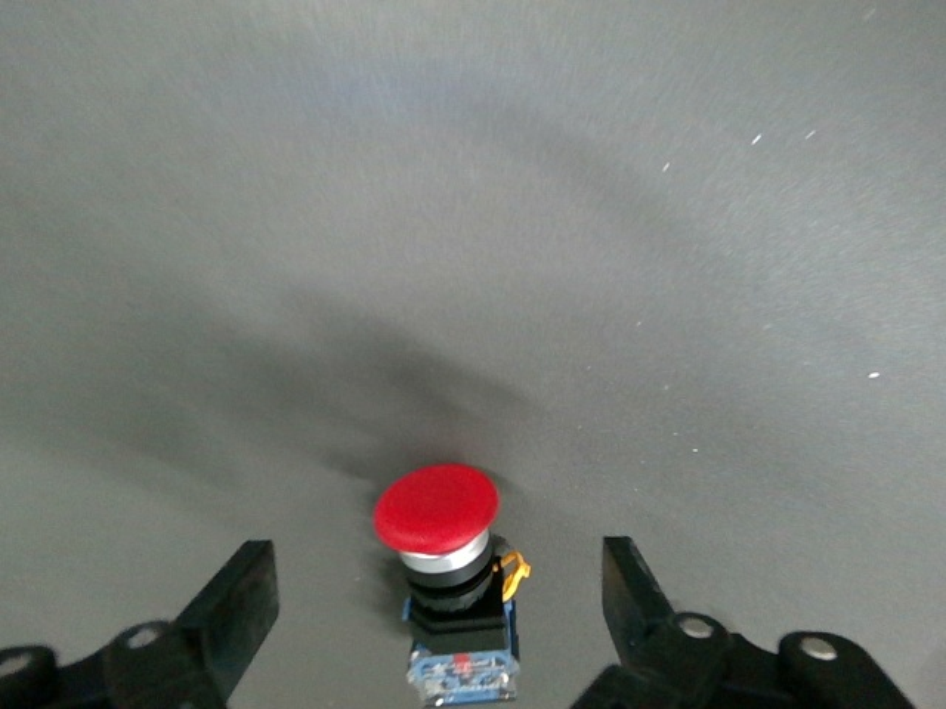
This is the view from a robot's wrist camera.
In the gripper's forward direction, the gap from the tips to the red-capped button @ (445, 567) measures 0.6 cm.
